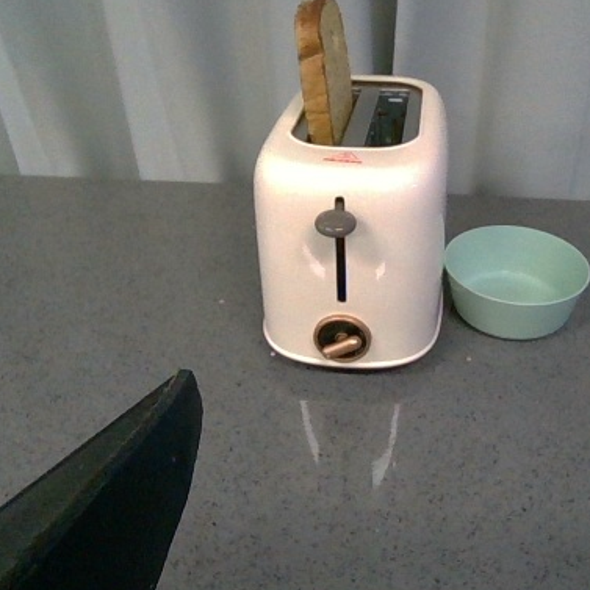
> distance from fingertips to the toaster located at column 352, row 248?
0.291 meters
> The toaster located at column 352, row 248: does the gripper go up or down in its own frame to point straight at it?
down
